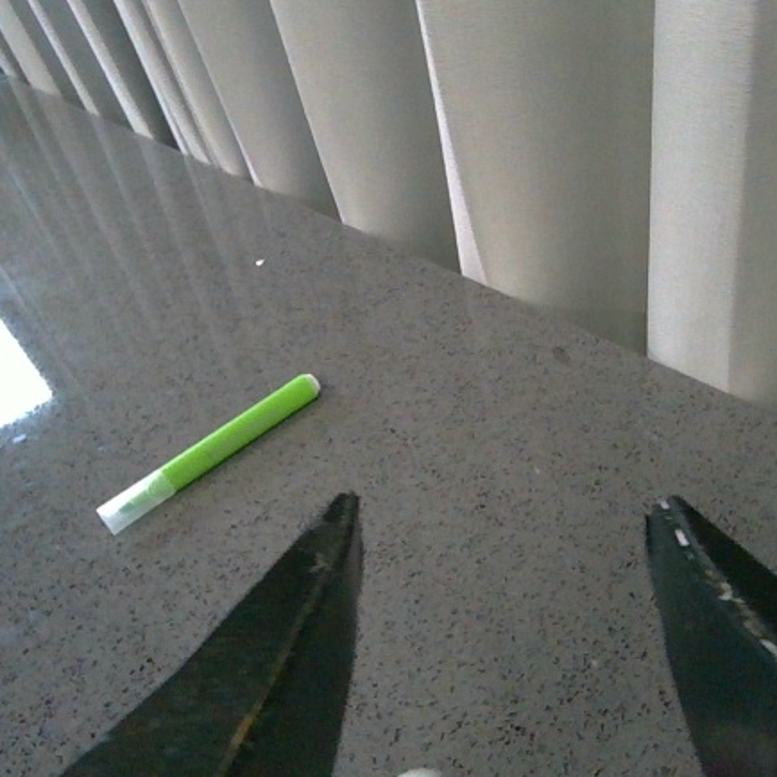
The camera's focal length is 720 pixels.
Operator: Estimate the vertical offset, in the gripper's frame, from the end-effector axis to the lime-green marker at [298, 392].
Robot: 5.8 in down
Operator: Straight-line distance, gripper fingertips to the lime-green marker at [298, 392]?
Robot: 12.3 in
